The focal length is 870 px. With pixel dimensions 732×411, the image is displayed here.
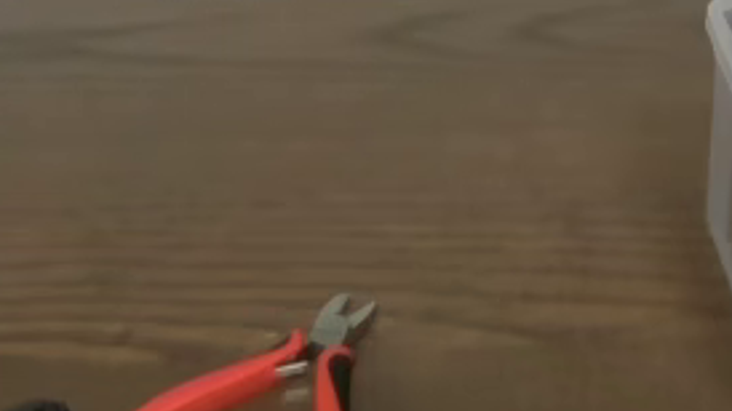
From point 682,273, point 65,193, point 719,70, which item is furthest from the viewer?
point 65,193

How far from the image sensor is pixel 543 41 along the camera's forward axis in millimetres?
494

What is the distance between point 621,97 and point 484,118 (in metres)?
0.074

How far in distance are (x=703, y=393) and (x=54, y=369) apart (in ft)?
0.747

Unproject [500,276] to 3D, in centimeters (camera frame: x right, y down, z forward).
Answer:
(5.4, 2.8, 34.4)

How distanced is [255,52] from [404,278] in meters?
0.217

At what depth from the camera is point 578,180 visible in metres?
0.387

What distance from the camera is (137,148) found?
1.455ft

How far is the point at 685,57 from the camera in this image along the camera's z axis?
1.532 feet

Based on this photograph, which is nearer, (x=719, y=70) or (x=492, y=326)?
(x=719, y=70)

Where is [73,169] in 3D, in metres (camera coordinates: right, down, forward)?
(-0.134, -0.018, 0.434)

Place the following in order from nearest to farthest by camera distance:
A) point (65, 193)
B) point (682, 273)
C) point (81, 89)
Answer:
point (682, 273) → point (65, 193) → point (81, 89)

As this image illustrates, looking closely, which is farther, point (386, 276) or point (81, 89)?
point (81, 89)

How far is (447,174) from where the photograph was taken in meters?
0.401

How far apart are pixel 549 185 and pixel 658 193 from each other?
49mm

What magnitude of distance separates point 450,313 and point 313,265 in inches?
2.47

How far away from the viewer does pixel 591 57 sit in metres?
0.476

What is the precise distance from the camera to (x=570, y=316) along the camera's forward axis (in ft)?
1.058

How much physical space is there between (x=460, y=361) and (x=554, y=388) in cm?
3.5

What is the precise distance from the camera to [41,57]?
527 millimetres

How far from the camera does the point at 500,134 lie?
42.3cm

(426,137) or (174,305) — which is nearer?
(174,305)

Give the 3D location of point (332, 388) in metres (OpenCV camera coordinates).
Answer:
(-0.010, 0.061, 0.301)
